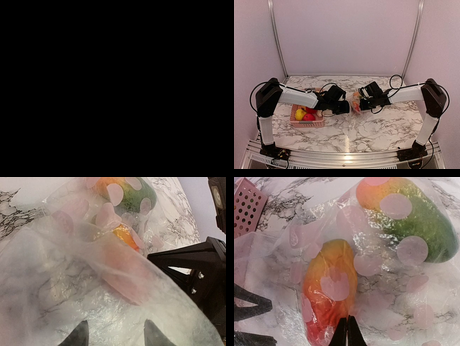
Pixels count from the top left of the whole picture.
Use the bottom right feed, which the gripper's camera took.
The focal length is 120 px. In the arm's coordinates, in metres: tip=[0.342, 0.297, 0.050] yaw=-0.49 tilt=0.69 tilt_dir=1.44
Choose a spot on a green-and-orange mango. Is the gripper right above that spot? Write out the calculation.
Green-and-orange mango: at (421, 223)
Spot straight below the gripper: (355, 310)
Error right in the image: about 0.064 m
Error up in the image: about 0.077 m
Image right, in the arm's axes = (cos(yaw), sin(yaw)) = (cos(-0.49), sin(-0.49)) = (0.882, -0.471)
Image up, in the arm's axes = (-sin(yaw), cos(yaw)) = (0.471, 0.882)
Move = error right * image right + error up * image up = 0.064 * (0.882, -0.471) + 0.077 * (0.471, 0.882) = (0.093, 0.038) m
New position = tip + move = (0.342, 0.297) + (0.093, 0.038) = (0.435, 0.335) m
Length of the move = sqrt(0.093^2 + 0.038^2) = 0.100 m
Lined up (within 0.02 m)? 0.100 >= 0.02, so no
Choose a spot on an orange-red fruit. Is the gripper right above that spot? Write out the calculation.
Orange-red fruit: at (329, 282)
Spot straight below the gripper: (355, 310)
Error right in the image: about -0.010 m
Error up in the image: about 0.034 m
Image right, in the arm's axes = (cos(yaw), sin(yaw)) = (cos(-0.49), sin(-0.49)) = (0.882, -0.471)
Image up, in the arm's axes = (-sin(yaw), cos(yaw)) = (0.471, 0.882)
Move = error right * image right + error up * image up = -0.010 * (0.882, -0.471) + 0.034 * (0.471, 0.882) = (0.007, 0.035) m
New position = tip + move = (0.342, 0.297) + (0.007, 0.035) = (0.349, 0.332) m
Length of the move = sqrt(0.007^2 + 0.035^2) = 0.036 m
Lined up (within 0.02 m)? 0.036 >= 0.02, so no
